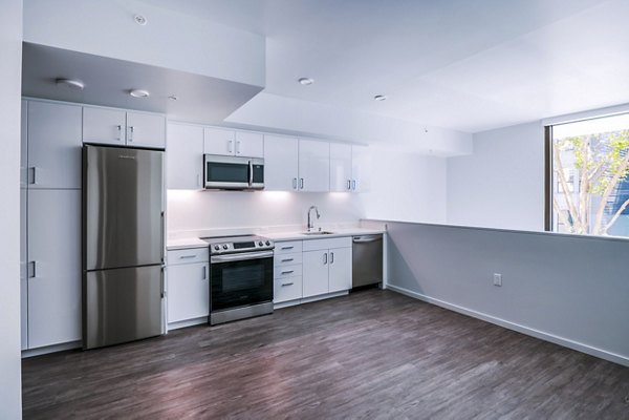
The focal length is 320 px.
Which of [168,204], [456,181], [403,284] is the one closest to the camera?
[168,204]

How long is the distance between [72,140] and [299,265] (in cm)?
280

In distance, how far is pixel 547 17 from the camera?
7.45 ft

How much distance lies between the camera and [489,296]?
12.3 feet

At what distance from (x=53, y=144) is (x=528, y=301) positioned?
16.1 ft

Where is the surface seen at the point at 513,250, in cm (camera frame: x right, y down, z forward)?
(217, 44, 353)

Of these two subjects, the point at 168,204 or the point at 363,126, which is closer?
the point at 168,204

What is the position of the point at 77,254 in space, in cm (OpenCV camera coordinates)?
(-223, 42, 304)

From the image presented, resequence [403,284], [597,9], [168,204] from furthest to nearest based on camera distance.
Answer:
1. [403,284]
2. [168,204]
3. [597,9]

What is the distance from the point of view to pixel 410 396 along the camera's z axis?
2.33 m

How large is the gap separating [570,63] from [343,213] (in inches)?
136

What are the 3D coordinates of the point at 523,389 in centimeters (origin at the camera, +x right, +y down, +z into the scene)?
(157, 134, 242)

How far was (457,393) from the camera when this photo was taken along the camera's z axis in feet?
7.77

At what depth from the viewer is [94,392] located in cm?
239

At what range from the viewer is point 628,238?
9.01 ft

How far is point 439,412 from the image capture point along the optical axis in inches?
85.0

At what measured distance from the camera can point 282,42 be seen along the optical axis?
2645 mm

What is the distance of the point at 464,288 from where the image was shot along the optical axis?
13.1ft

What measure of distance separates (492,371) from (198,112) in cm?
360

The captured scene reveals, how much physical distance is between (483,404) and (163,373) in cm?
245

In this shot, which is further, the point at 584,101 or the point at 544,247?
the point at 584,101

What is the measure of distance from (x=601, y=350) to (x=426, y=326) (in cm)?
150

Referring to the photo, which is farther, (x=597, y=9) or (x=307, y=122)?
(x=307, y=122)
